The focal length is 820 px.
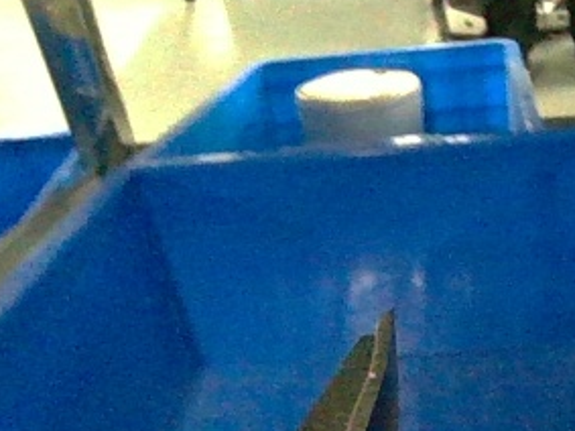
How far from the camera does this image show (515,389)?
56.0 cm

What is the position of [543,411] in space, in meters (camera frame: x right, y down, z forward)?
(0.171, 0.132, 0.534)

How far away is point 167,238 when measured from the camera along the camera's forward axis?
0.622m

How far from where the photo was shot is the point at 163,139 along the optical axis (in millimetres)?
720

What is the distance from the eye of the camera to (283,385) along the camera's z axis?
622 mm

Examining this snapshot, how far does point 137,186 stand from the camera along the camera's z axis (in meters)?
0.602

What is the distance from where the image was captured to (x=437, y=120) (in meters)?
0.965

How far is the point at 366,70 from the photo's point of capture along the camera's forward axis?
95.2 cm

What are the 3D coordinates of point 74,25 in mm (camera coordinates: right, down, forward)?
(-238, -218, 979)

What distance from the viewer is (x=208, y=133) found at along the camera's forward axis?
0.802m

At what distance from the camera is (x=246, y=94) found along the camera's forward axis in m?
0.926
